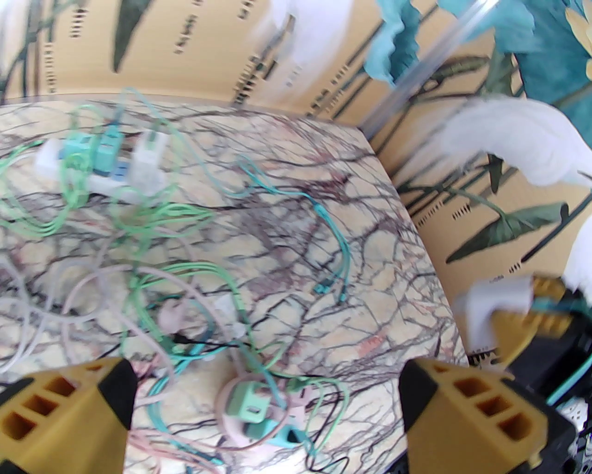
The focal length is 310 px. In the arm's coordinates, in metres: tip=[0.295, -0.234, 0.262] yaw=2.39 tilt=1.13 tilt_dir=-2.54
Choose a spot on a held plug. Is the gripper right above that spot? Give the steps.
Held plug: at (492, 305)
Spot straight below the gripper: (155, 394)
Offset right in the image ≈ 0.164 m
Offset up in the image ≈ 0.031 m
Image right, in the arm's axes = (cos(yaw), sin(yaw)) = (cos(2.39), sin(2.39)) = (-0.731, 0.683)
Image up, in the arm's axes = (-sin(yaw), cos(yaw)) = (-0.683, -0.731)
Move = offset right × image right + offset up × image up = 0.164 × (-0.731, 0.683) + 0.031 × (-0.683, -0.731) = (-0.141, 0.089) m
New position = tip + move = (0.295, -0.234) + (-0.141, 0.089) = (0.154, -0.145) m
Distance to move = √((-0.141)² + 0.089²) = 0.167 m
Lined up (within 0.02 m)? 0.167 ≥ 0.02, so no
